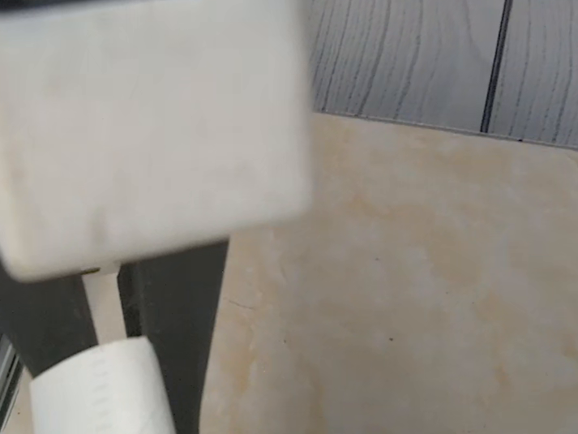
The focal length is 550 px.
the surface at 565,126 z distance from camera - 23.3 in
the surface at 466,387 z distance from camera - 15.6 in
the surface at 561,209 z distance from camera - 20.1 in
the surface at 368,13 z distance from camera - 20.6 in
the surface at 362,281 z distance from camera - 17.0 in
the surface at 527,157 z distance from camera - 21.3 in
